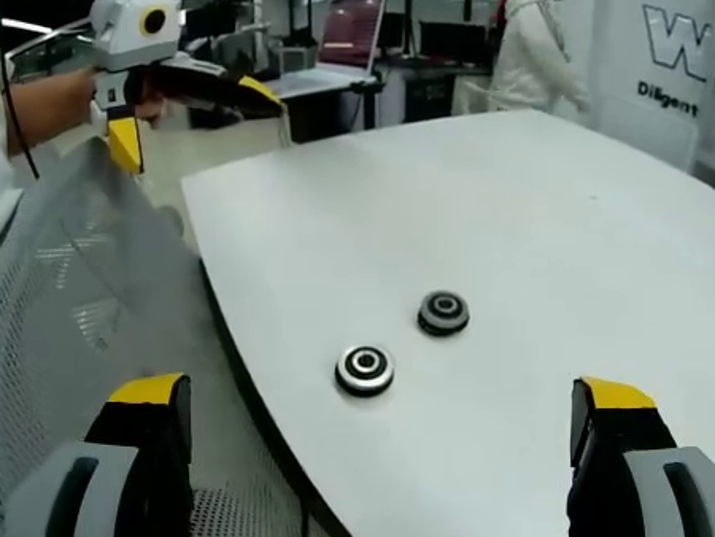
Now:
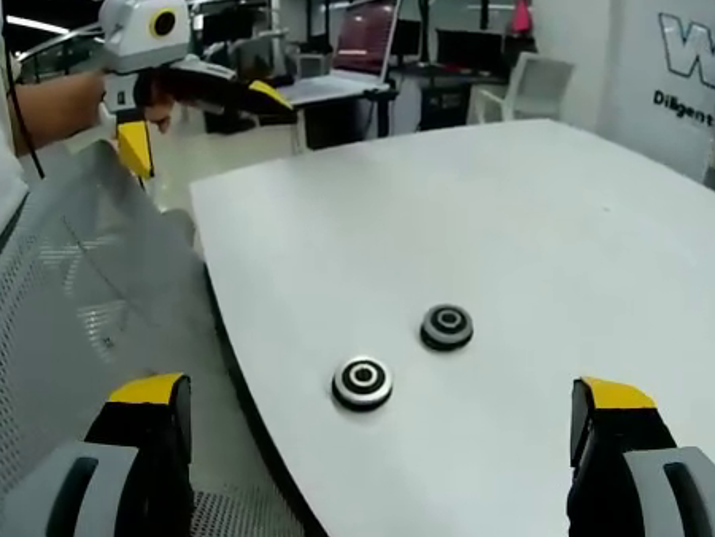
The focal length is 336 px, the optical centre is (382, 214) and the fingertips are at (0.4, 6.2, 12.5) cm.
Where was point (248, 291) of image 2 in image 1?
[245, 284]
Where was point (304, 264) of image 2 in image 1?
[299, 256]
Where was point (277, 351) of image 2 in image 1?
[277, 341]
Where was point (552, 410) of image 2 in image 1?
[549, 395]
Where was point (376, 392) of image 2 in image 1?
[378, 378]
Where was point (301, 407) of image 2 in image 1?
[304, 393]
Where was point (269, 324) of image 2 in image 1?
[268, 315]
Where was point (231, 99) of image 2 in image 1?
[220, 95]
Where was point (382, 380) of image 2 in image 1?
[383, 366]
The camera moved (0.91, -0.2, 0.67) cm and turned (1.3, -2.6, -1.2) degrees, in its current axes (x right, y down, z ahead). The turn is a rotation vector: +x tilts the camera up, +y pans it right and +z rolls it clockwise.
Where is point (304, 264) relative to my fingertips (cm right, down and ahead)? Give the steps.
In image 1: (299, 256)
Lens distortion: small
Without the rotation = (299, 256) rotated by (-1.3, 2.6, 1.2) degrees = (314, 262)
Parallax in x = 314 − 304 = 10 px
Pixels from centre = 314 − 382 = -68 px
Depth = (focal length × move right − pixels from centre × move ahead) ÷ parallax = (336 × 0.91 − (-68) × 0.67) ÷ 10 = (305.76 − (-45.56)) ÷ 10 = 351.32 ÷ 10 = 35.1 cm
Right of the camera ≈ -8.4 cm
Down from the camera ≈ 5.4 cm
Offset = (right, down, depth) − fingertips = (-8.4, 5.4, 35.1) − (0.4, 6.2, 12.5) = (-8.8, -0.8, 22.6) cm
Would the fingertips close on that exact spot? no
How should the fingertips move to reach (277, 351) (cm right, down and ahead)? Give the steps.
In image 1: (277, 341)
Lens distortion: too large to triangulate
Depth by eye ≈ 25.3 cm
Right of the camera ≈ -8.7 cm
Down from the camera ≈ 11.4 cm
Offset = (right, down, depth) − fingertips = (-8.7, 11.4, 25.3) − (0.4, 6.2, 12.5) = (-9.1, 5.2, 12.8) cm
Would the fingertips close on that exact spot? no
